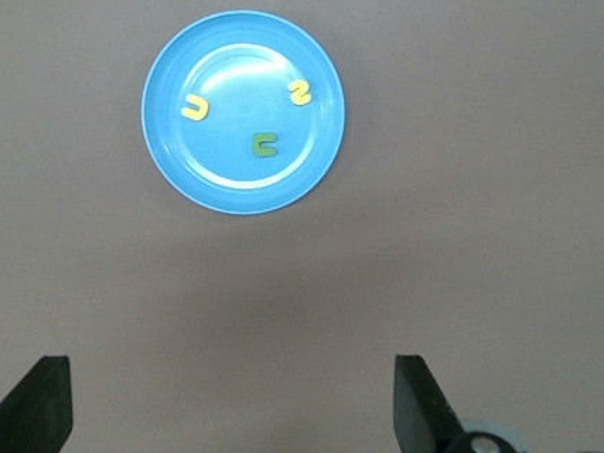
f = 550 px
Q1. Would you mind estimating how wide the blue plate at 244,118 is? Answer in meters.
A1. 0.197 meters.

